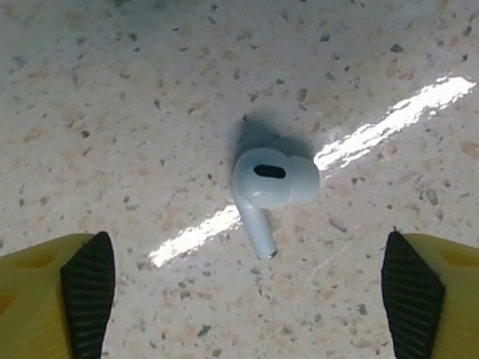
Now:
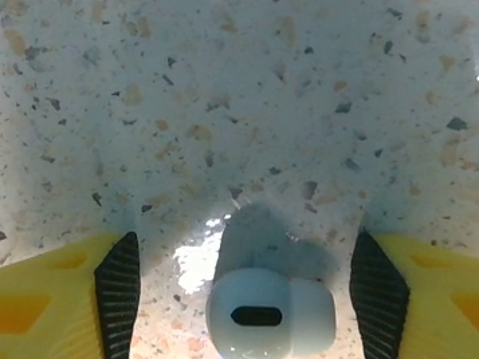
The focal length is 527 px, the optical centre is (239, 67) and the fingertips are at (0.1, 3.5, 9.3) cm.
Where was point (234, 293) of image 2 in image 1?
[255, 158]
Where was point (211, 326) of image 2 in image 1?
[239, 180]
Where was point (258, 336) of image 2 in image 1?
[270, 185]
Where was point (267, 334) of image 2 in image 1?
[276, 184]
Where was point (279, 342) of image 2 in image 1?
[284, 191]
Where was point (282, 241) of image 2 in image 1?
[283, 131]
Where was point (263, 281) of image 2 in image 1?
[272, 154]
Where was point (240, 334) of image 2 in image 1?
[259, 183]
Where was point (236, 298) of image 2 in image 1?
[256, 161]
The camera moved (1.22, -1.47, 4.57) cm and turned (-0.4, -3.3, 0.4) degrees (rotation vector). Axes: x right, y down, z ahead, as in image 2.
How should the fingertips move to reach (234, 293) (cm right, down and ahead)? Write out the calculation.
Same point in image 1: (255, 158)
Lens distortion: small
Without the rotation = (255, 158) rotated by (0.4, 3.3, -0.4) degrees = (286, 154)
Parallax in y = 154 - 293 = -139 px
Pixels from centre = 154 - 67 = 87 px
Depth = (focal length * move down - pixels from centre * move ahead) / parallax = (527 * (-1.47) - 87 * 4.57) / (-139) = (-774.69 - 397.59) / (-139) = -1172.28 / (-139) = 8.4 cm
Right of the camera = (x - centre x) * depth / focal length = (234 - 239) * 8.4 / 527 = -0.1 cm
Down from the camera = (y - centre y) * depth / focal length = (293 - 67) * 8.4 / 527 = 3.6 cm
Offset = (right, down, depth) - fingertips = (-0.1, 3.6, 8.4) - (0.1, 3.5, 9.3) = (-0.2, 0.1, -0.9) cm
Between the fingers? yes
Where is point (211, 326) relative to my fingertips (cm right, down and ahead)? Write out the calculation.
Same point in image 1: (239, 180)
Lens distortion: small
Without the rotation = (239, 180) rotated by (0.4, 3.3, -0.4) degrees = (270, 176)
Parallax in y = 176 - 326 = -150 px
Pixels from centre = 176 - 67 = 109 px
Depth = (focal length * move down - pixels from centre * move ahead) / parallax = (527 * (-1.47) - 109 * 4.57) / (-150) = (-774.69 - 498.13) / (-150) = -1272.82 / (-150) = 8.5 cm
Right of the camera = (x - centre x) * depth / focal length = (211 - 239) * 8.5 / 527 = -0.5 cm
Down from the camera = (y - centre y) * depth / focal length = (326 - 67) * 8.5 / 527 = 4.2 cm
Offset = (right, down, depth) - fingertips = (-0.5, 4.2, 8.5) - (0.1, 3.5, 9.3) = (-0.6, 0.7, -0.8) cm
Between the fingers? yes
